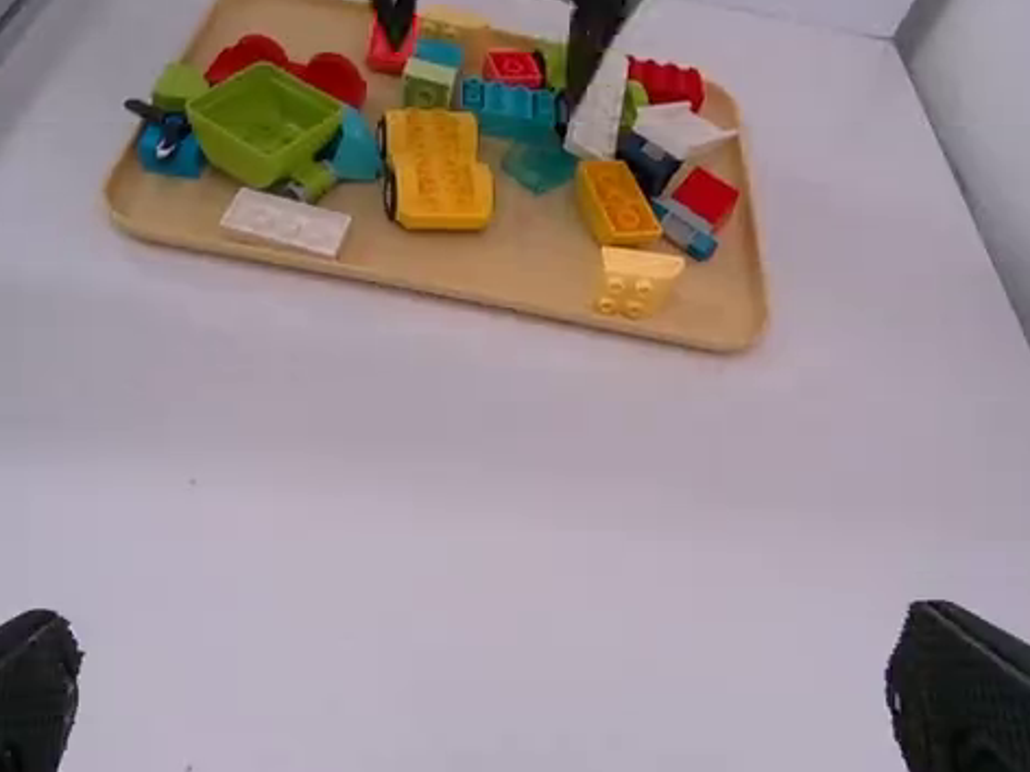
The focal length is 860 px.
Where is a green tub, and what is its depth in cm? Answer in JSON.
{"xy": [258, 125], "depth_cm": 49.6}
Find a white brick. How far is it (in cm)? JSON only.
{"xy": [286, 223], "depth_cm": 46.6}
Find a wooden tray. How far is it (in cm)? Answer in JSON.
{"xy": [441, 284], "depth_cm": 46.4}
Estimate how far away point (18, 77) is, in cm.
52.6
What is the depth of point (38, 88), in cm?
52.3
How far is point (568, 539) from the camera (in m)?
0.39
